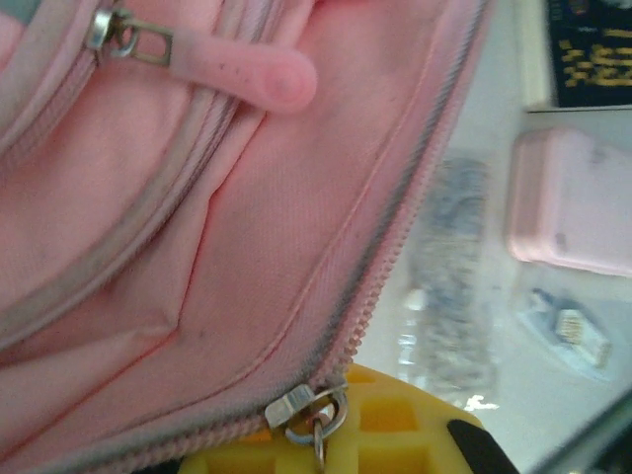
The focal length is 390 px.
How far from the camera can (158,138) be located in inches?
5.32

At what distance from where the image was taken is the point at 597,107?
27.9cm

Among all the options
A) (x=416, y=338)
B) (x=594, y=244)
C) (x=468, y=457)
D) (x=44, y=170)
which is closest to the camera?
(x=468, y=457)

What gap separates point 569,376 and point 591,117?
20.6cm

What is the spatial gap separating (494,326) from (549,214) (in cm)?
8.0

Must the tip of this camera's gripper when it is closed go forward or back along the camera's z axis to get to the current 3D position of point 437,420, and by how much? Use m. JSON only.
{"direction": "back", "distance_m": 0.030}

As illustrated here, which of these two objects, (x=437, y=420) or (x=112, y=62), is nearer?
(x=437, y=420)

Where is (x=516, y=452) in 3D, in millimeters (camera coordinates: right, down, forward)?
(142, 155, 273)

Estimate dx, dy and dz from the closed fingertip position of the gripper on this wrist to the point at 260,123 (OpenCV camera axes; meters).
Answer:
(-0.023, -0.077, 0.053)

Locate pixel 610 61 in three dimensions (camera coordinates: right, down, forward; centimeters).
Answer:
(21.7, -12.8, 28.4)

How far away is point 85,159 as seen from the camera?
13.2 cm

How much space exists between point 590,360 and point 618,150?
154mm

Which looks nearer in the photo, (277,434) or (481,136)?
(277,434)

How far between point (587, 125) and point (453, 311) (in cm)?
19.6

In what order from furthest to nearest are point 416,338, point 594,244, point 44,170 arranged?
point 594,244 > point 416,338 > point 44,170

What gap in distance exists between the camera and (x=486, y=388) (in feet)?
0.833

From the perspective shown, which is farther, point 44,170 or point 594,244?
point 594,244

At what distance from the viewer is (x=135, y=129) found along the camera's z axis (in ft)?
0.441

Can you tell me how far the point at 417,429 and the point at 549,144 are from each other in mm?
237

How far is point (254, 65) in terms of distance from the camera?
12.8 centimetres

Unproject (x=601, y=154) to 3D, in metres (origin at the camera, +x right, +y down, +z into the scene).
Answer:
(0.192, -0.054, 0.259)

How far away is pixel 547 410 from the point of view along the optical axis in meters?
0.289

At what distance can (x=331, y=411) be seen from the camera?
67mm

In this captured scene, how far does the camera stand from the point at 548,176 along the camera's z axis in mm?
239

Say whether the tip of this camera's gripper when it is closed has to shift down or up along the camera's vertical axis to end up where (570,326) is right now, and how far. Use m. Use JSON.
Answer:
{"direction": "down", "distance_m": 0.030}

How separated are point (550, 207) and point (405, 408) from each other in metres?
0.217

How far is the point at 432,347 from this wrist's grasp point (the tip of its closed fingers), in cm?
15.4
